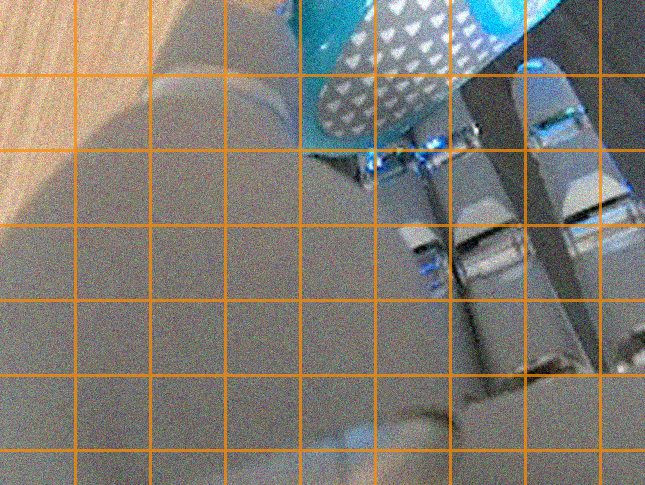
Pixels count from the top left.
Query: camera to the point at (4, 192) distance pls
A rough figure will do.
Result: Around 54 centimetres.
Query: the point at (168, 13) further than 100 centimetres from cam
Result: No.
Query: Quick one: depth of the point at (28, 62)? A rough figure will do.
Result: Around 44 centimetres.
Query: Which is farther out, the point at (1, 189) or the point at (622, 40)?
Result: The point at (622, 40).
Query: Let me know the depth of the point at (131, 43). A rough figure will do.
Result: Around 50 centimetres.
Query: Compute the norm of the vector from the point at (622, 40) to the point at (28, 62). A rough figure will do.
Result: Around 66 centimetres.
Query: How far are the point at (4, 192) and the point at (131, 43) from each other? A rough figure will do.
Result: Around 15 centimetres.
